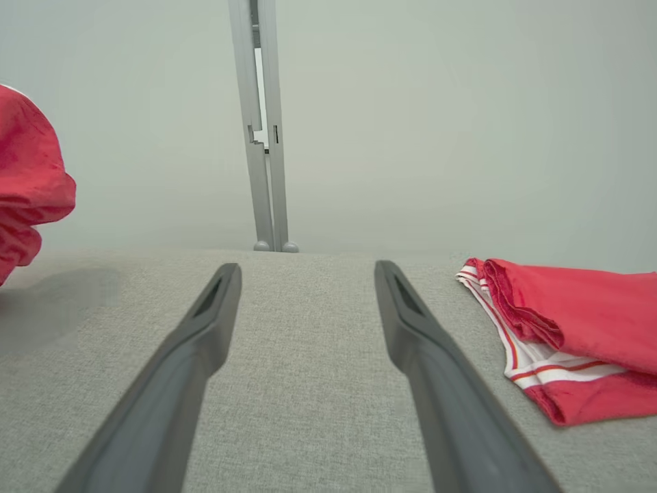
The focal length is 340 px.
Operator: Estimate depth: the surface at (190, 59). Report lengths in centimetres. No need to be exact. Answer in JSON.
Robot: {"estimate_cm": 63}
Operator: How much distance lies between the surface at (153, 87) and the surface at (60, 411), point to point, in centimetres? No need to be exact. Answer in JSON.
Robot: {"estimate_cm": 65}
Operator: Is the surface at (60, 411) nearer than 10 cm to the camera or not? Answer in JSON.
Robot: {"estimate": false}
